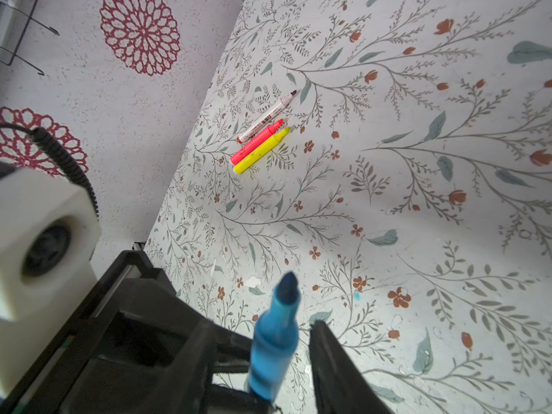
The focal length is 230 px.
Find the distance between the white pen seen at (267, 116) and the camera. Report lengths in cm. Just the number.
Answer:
37.7
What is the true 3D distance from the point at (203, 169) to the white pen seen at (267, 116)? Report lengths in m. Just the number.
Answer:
0.203
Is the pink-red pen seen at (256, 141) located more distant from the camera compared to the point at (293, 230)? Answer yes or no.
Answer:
Yes
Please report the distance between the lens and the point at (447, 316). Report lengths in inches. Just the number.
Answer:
7.5
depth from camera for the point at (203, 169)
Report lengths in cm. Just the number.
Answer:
50.1
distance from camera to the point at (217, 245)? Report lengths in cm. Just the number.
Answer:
40.4
